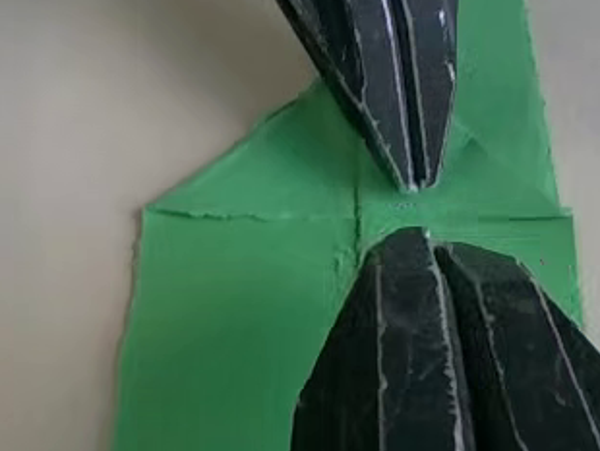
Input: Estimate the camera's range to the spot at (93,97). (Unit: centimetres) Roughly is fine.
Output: around 16 cm
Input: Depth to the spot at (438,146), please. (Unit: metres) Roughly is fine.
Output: around 0.13 m
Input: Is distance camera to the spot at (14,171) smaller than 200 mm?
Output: yes
